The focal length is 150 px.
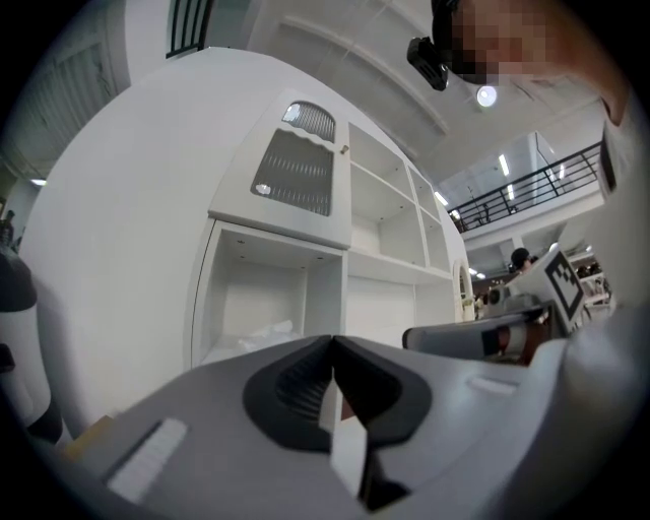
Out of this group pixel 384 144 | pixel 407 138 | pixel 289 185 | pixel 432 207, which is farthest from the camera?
pixel 407 138

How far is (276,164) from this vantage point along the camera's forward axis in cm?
31.7

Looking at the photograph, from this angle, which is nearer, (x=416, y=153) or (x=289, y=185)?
(x=289, y=185)

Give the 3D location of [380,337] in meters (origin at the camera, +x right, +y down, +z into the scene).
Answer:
(0.254, 0.373, 0.657)

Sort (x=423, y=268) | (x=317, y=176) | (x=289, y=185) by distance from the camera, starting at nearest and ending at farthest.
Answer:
(x=289, y=185) → (x=317, y=176) → (x=423, y=268)

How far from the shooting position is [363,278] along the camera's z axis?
27.00 inches

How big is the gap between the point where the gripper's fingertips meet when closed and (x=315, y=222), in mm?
251

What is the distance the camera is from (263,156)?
30.4cm

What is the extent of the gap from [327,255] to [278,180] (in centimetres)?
20.4

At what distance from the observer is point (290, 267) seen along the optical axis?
0.503 m

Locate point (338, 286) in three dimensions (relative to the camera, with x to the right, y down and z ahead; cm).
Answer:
(2.7, 6.4, 34.6)

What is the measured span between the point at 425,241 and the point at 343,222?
0.448m

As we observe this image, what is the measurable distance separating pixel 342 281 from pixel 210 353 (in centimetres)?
30.9

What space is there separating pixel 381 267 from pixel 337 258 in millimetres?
210

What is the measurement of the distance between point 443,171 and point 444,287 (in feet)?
20.437

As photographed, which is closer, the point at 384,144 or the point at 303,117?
the point at 303,117

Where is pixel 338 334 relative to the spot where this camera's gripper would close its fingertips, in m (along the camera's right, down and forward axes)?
(0.018, 0.109, 0.198)

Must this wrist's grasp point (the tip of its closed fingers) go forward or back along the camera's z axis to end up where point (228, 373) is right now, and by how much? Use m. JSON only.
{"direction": "back", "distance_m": 0.064}

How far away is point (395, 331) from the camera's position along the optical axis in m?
0.716

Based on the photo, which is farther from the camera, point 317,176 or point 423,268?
point 423,268

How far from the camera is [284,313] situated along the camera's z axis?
489 mm

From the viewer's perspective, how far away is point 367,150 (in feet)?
2.316

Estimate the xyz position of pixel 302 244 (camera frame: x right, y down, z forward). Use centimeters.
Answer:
(-5.1, -3.1, 31.4)

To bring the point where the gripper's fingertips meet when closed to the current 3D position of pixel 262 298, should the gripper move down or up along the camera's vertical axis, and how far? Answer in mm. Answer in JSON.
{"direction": "down", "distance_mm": 73}

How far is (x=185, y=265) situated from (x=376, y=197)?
747 millimetres

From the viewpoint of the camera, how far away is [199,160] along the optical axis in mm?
428

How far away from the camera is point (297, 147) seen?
0.360 metres
